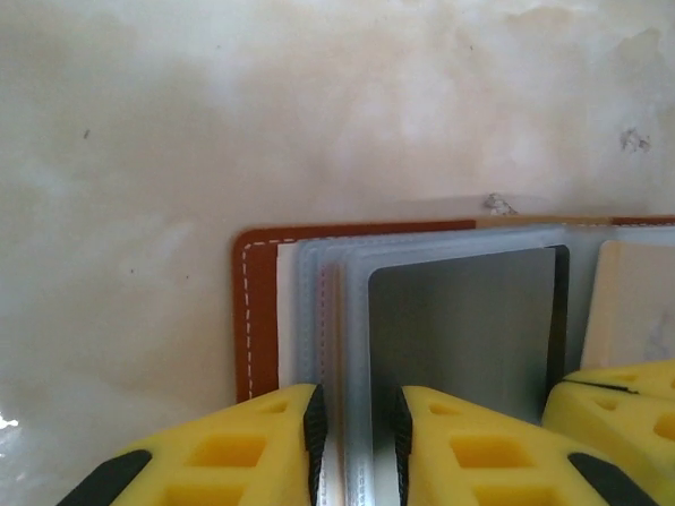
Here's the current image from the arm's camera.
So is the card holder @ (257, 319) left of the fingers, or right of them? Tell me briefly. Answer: To reach the card holder @ (257, 319), the hand has to go left.
